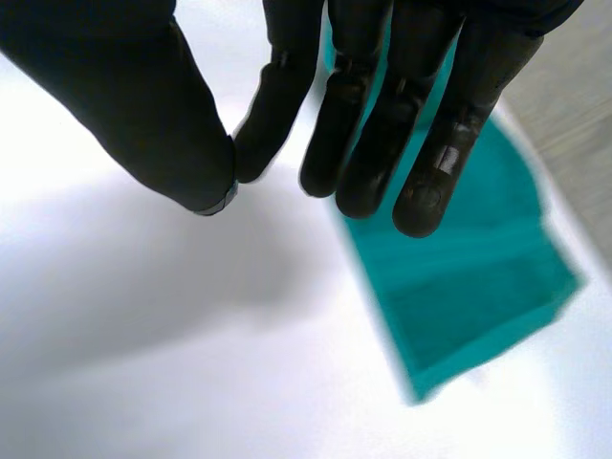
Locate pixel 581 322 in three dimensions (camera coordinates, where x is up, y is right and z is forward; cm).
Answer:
(-10.8, 31.3, 41.8)

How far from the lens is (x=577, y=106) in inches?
24.50

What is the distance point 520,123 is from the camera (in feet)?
2.252

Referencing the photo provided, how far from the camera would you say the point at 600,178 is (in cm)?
60.5

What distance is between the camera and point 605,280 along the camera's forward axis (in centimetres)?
56.6

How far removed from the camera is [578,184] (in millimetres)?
628

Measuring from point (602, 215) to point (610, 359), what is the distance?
0.947 feet

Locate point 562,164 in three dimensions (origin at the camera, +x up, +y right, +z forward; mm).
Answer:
(106, 448, 642)

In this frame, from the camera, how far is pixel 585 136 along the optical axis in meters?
0.616

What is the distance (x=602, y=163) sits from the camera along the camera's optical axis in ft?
1.972

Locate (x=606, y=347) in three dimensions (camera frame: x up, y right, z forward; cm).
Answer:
(-13.9, 34.9, 42.9)

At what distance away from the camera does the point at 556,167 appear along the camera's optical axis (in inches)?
25.57

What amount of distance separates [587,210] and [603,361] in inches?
12.39

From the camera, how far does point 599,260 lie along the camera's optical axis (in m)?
0.598
